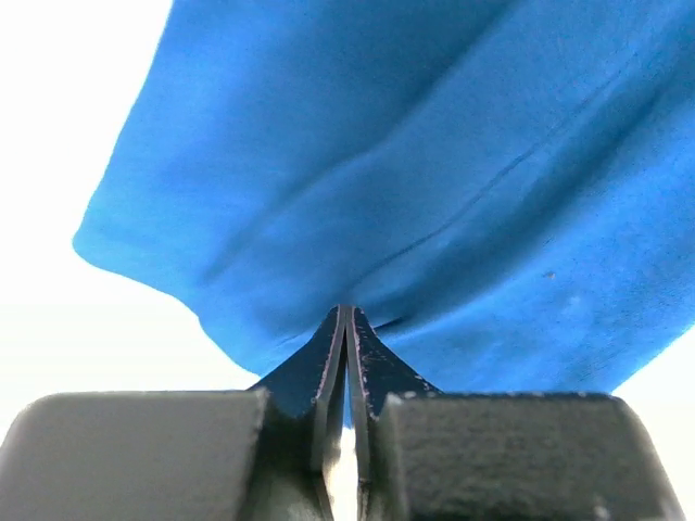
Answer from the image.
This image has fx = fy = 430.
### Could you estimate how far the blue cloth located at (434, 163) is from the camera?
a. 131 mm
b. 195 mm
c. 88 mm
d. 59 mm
a. 131 mm

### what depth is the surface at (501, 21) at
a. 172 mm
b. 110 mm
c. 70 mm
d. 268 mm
b. 110 mm

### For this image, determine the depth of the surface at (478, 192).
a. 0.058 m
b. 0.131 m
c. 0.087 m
b. 0.131 m

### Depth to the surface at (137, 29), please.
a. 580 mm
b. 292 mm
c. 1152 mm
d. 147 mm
d. 147 mm

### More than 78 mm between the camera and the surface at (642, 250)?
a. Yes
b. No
a. Yes

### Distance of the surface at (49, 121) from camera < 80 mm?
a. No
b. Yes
a. No

